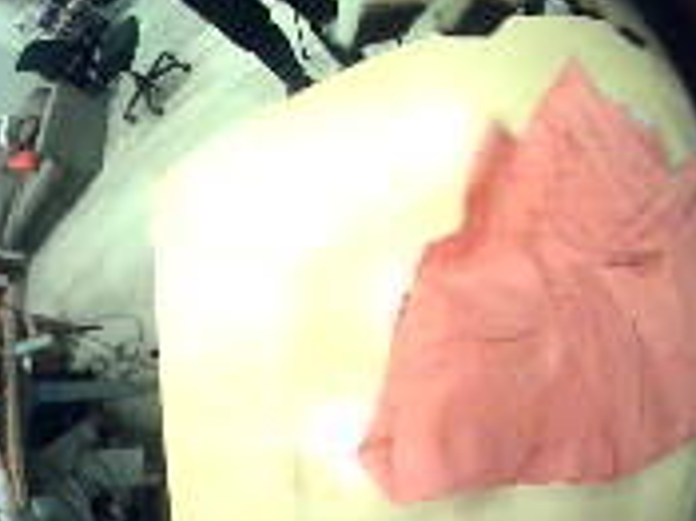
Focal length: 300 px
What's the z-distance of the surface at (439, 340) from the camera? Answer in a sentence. That's 197 mm.
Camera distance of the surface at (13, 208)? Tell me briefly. Somewhere near 1978 mm.
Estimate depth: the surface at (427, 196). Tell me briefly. Estimated at 282 mm.
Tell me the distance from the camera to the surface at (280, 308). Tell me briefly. Close to 294 mm.
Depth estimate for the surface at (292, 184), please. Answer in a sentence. That's 331 mm.
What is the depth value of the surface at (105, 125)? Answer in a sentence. It's roughly 2190 mm from the lens.
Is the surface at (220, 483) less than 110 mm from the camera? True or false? False.
